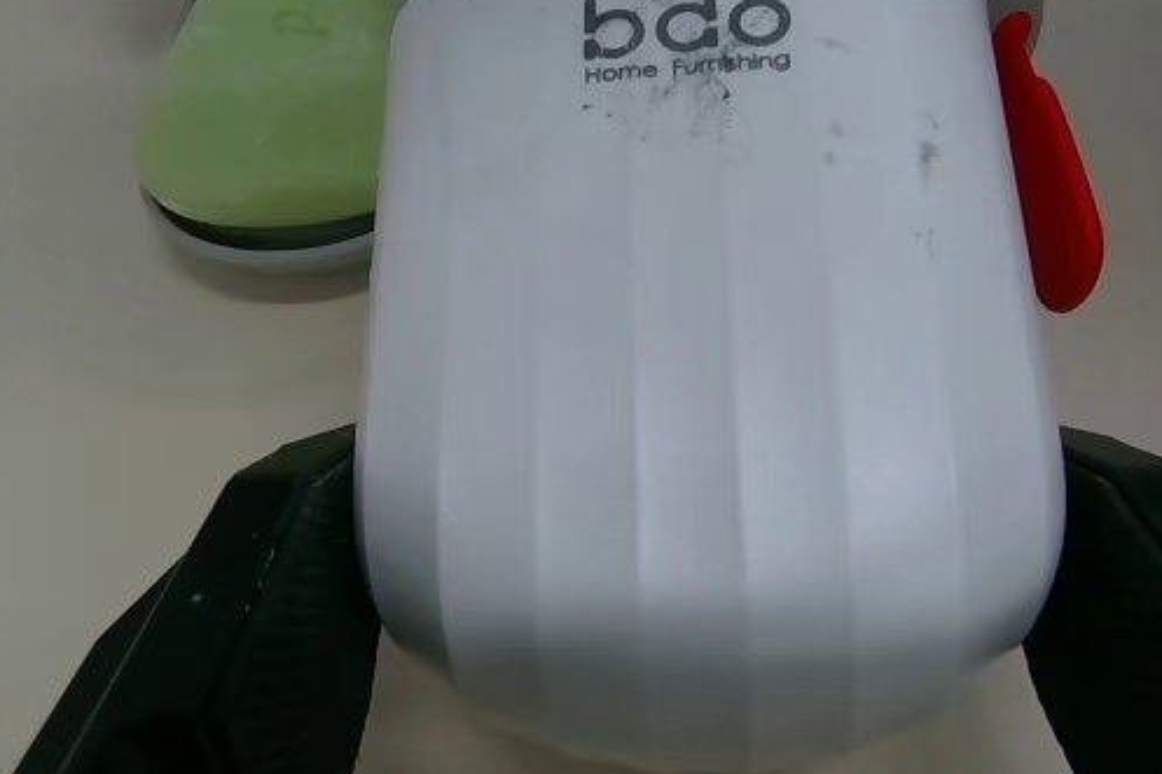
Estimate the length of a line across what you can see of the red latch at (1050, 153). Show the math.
Actual span ≈ 3.1 cm
Opposite edges: (1025, 13), (1078, 306)
Span in the image = √((1078 - 1025)² + (306 - 13)²) = 298 px
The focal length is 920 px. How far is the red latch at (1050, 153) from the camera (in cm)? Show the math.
Depth = focal length · actual span / span in the image = 920 · 3.1 / 298 = 9.6 cm
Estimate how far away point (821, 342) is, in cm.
7.0
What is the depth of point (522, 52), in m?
0.09
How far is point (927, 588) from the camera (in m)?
0.07
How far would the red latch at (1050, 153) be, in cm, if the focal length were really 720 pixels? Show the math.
Depth = focal length · actual span / span in the image = 720 · 3.1 / 298 = 7.5 cm
